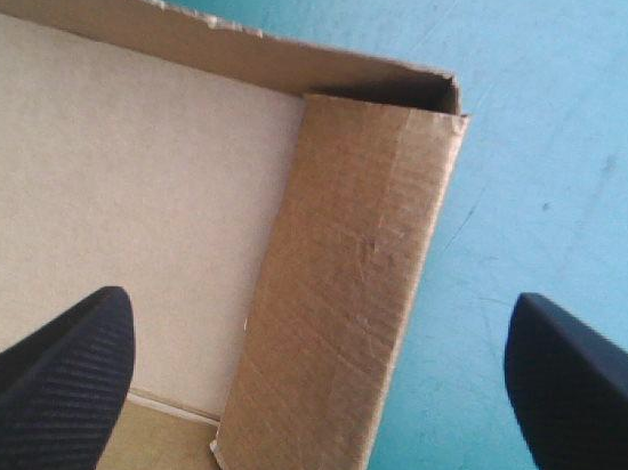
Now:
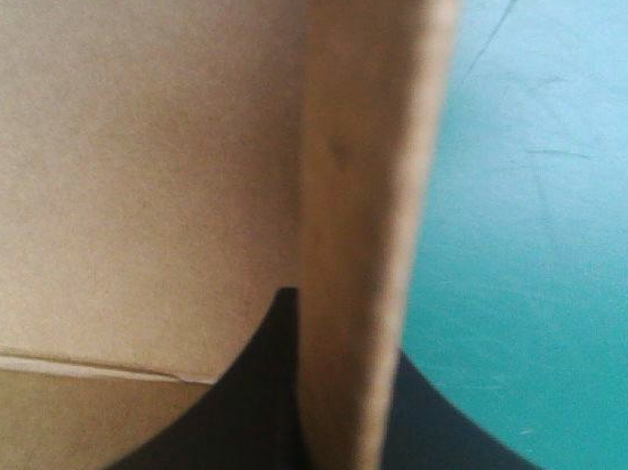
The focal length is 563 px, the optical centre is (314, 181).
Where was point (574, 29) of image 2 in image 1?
[502, 232]
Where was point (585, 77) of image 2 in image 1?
[508, 258]
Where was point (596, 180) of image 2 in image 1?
hidden
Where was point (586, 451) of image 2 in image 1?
out of view
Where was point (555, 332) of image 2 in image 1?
[497, 424]
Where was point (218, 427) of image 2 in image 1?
on the gripper
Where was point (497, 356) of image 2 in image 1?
[460, 438]
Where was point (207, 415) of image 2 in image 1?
on the gripper
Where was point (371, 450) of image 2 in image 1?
on the gripper
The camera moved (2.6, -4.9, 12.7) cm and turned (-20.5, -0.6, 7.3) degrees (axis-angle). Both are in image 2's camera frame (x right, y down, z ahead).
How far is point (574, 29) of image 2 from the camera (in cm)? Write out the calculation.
In image 1: (502, 232)
Lens distortion: small
With the camera's turn undone = (502, 232) rotated by (20.5, 0.6, -7.3) degrees = (508, 1)
Parallax in x = 508 - 574 = -66 px
Pixels from centre = 508 - 314 = 194 px
Depth = (focal length · move right - pixels from centre · move ahead) / parallax = (563 · 2.6 - 194 · 12.7) / (-66) = (1463.8 - 2463.8) / (-66) = -1000 / (-66) = 15.2 cm
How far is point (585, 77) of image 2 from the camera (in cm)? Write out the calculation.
In image 1: (508, 258)
Lens distortion: small
With the camera's turn undone = (508, 258) rotated by (20.5, 0.6, -7.3) degrees = (515, 28)
Parallax in x = 515 - 585 = -70 px
Pixels from centre = 515 - 314 = 201 px
Depth = (focal length · move right - pixels from centre · move ahead) / parallax = (563 · 2.6 - 201 · 12.7) / (-70) = (1463.8 - 2552.7) / (-70) = -1088.9 / (-70) = 15.6 cm
